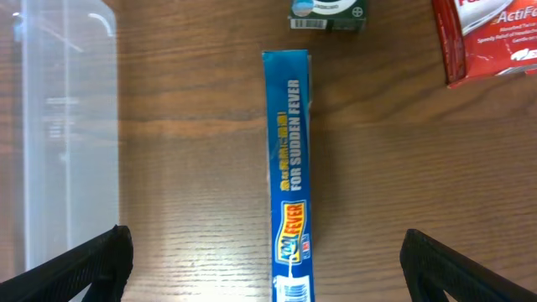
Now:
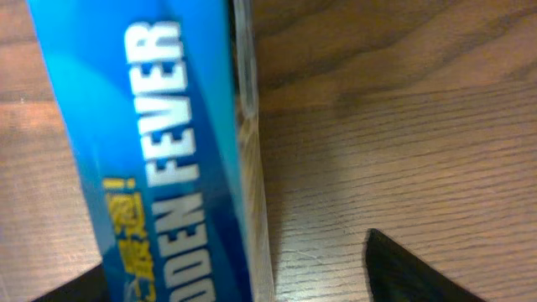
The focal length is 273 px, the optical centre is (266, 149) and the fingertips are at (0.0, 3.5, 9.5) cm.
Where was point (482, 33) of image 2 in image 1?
[415, 96]
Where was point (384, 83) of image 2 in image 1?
[365, 119]
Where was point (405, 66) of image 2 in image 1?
[376, 111]
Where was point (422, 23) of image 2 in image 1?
[384, 91]
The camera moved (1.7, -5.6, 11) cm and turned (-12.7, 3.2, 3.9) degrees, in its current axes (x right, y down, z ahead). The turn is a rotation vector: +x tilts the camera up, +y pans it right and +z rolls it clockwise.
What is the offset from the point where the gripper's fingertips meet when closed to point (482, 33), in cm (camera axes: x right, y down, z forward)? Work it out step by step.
In image 1: (415, 96)
Lens distortion: small
Without the rotation = (415, 96) rotated by (12.7, -3.2, -3.9) degrees = (400, 22)
Parallax in x = 400 − 482 = -82 px
Pixels from centre = 400 − 266 = 134 px
Depth = (focal length × move right − pixels from centre × move ahead) ÷ parallax = (273 × 1.7 − 134 × 11) ÷ (-82) = (464.1 − 1474) ÷ (-82) = -1009.9 ÷ (-82) = 12.3 cm
Right of the camera ≈ 9.9 cm
Down from the camera ≈ -5.3 cm
From the fingertips = (right, down, depth) − fingertips = (9.9, -5.3, 12.3) − (0.0, 3.5, 9.5) = (9.9, -8.8, 2.8) cm
Between the fingers? no
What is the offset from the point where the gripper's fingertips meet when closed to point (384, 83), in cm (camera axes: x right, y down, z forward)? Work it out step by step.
In image 1: (365, 119)
Lens distortion: small
Without the rotation = (365, 119) rotated by (12.7, -3.2, -3.9) degrees = (348, 50)
Parallax in x = 348 − 384 = -36 px
Pixels from centre = 348 − 266 = 82 px
Depth = (focal length × move right − pixels from centre × move ahead) ÷ parallax = (273 × 1.7 − 82 × 11) ÷ (-36) = (464.1 − 902) ÷ (-36) = -437.9 ÷ (-36) = 12.2 cm
Right of the camera = (x − centre x) × depth ÷ focal length = (384 − 266) × 12.2 ÷ 273 = 5.3 cm
Down from the camera = (y − centre y) × depth ÷ focal length = (83 − 149) × 12.2 ÷ 273 = -2.9 cm
From the fingertips = (right, down, depth) − fingertips = (5.3, -2.9, 12.2) − (0.0, 3.5, 9.5) = (5.3, -6.4, 2.7) cm
Between the fingers? no
